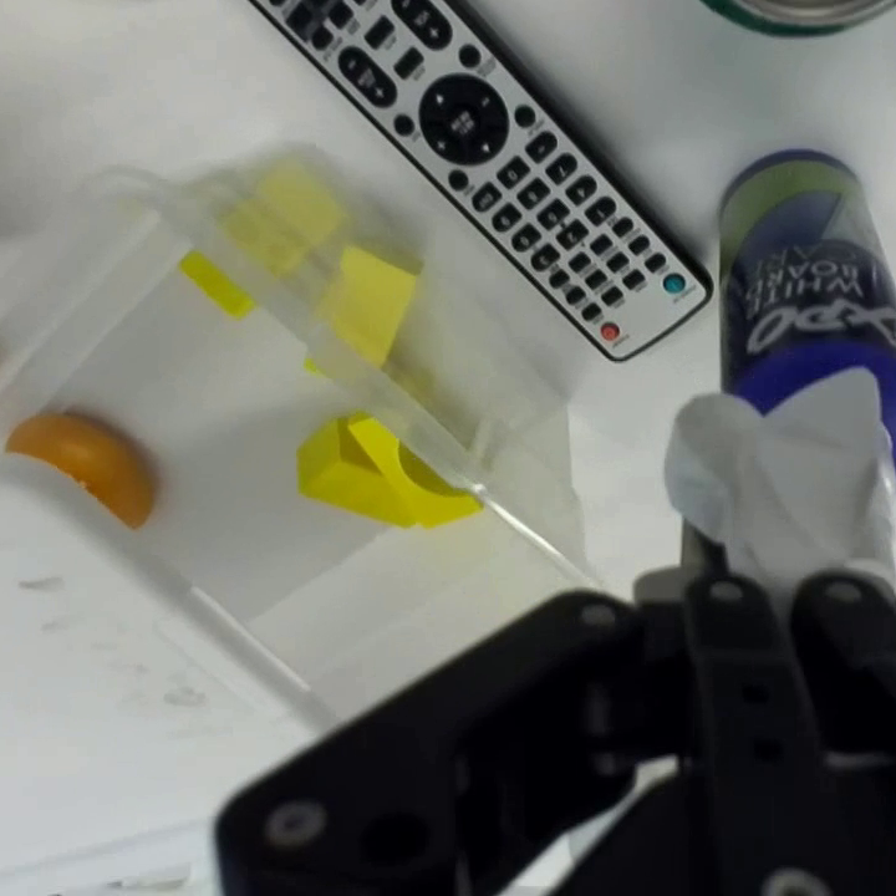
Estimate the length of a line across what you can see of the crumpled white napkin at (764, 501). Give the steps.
True size ~ 3.8 cm
Edge pixels: (680, 516), (894, 479)
Apparent size = sqrt((894 - 680)**2 + (516 - 479)**2) = 217 px
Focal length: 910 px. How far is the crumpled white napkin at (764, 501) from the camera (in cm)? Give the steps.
Distance from the camera = focal length * true size / apparent size = 910 * 3.8 / 217 = 15.9 cm
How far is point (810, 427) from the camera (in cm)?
16.3
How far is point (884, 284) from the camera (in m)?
0.24
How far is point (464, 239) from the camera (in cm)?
34.6
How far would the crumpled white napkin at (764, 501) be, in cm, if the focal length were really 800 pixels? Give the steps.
Distance from the camera = focal length * true size / apparent size = 800 * 3.8 / 217 = 14.0 cm
